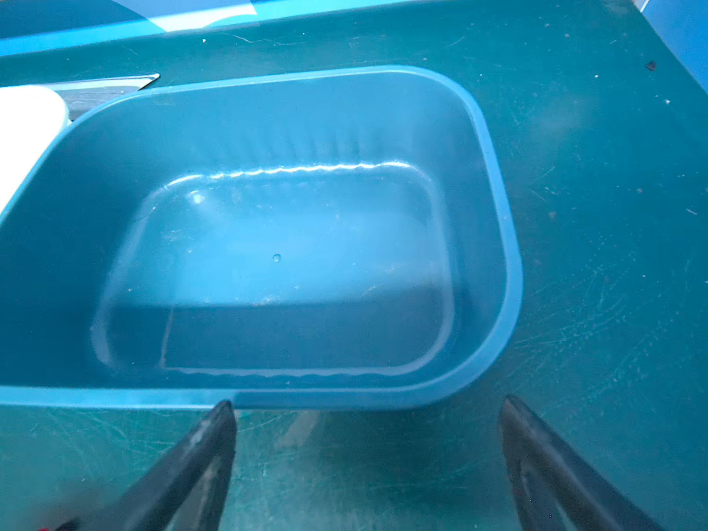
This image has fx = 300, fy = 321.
camera to pixel (566, 317) longer than camera to the blue tub at (503, 230)?
1. No
2. Yes
Answer: 2
Straight-line distance, the blue tub at (503, 230) to pixel (110, 486)?
1. 7.8 cm
2. 21.6 cm
3. 13.0 cm
Answer: 2
Pixel (110, 486) is less than 12 cm from camera, true?
1. No
2. Yes
Answer: 1
Ranking pixel (358, 419) and pixel (155, 159) by distance from the camera, which comes out farther?
1. pixel (155, 159)
2. pixel (358, 419)
Answer: 1
